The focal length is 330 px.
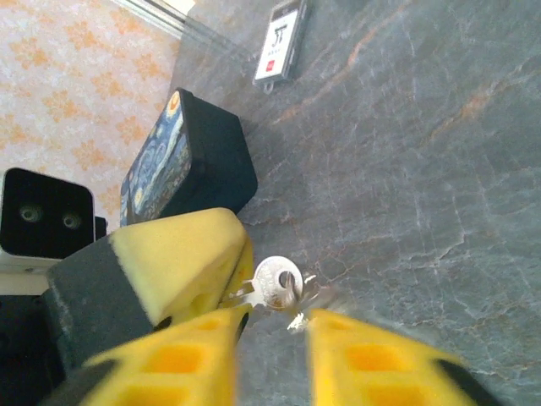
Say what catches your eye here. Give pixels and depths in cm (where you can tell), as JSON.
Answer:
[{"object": "key", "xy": [276, 283]}, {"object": "box", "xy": [182, 161], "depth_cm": 29.1}]

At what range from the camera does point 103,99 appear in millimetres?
631

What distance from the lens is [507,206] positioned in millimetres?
158

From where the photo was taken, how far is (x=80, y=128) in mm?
606

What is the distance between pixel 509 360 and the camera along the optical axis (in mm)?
144

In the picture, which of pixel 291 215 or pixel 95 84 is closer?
pixel 291 215

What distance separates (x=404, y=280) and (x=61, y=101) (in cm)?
64.6

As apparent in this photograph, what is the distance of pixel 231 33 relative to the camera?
1.511 ft

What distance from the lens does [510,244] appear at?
0.504 feet

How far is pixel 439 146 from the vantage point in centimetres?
19.1

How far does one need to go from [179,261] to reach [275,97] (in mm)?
268

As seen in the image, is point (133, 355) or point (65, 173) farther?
point (65, 173)

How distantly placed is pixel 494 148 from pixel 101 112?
655mm

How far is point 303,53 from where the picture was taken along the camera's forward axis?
1.035 feet

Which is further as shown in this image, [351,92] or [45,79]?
[45,79]

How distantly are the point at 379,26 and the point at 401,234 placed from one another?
6.33 inches

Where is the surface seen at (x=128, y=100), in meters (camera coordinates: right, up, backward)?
(-0.293, 0.201, -0.660)

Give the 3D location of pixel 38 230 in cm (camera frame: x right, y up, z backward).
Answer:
(-10.3, -1.3, -14.3)
